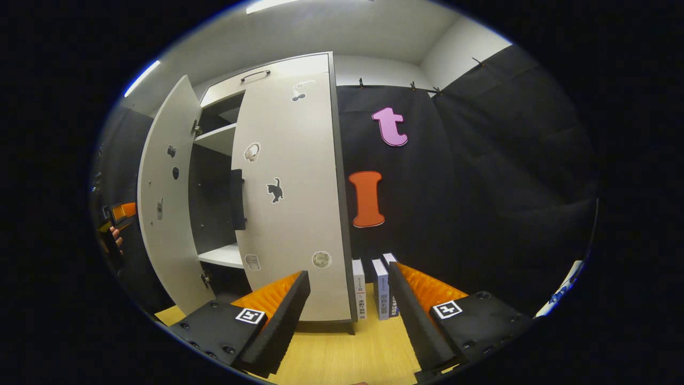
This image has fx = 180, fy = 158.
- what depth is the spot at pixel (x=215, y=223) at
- 53.2 cm
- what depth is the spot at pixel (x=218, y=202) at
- 57.0 cm
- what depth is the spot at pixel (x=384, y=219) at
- 84.9 cm
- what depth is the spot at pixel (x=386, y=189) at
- 85.3 cm
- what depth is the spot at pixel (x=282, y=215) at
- 34.2 cm
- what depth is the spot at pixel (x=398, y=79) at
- 105.7 cm
